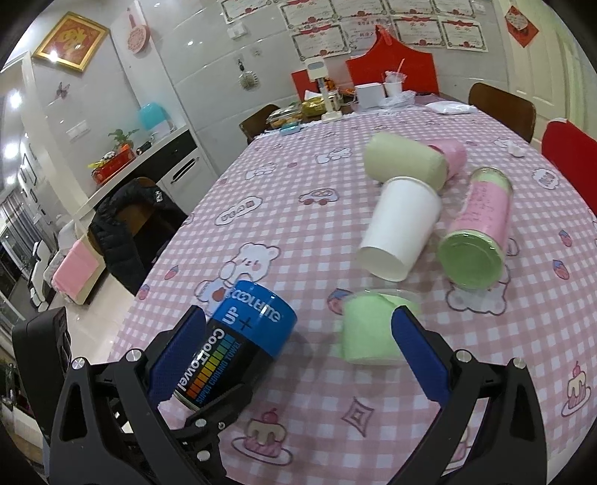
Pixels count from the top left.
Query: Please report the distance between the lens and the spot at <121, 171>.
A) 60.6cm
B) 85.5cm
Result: B
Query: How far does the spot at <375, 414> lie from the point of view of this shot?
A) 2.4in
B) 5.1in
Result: B
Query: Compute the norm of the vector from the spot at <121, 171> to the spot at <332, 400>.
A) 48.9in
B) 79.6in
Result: A
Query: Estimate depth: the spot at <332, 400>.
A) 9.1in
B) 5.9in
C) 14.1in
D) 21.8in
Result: B
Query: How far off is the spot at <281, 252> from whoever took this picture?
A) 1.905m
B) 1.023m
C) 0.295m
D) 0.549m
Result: C
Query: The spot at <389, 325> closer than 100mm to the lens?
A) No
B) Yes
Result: A
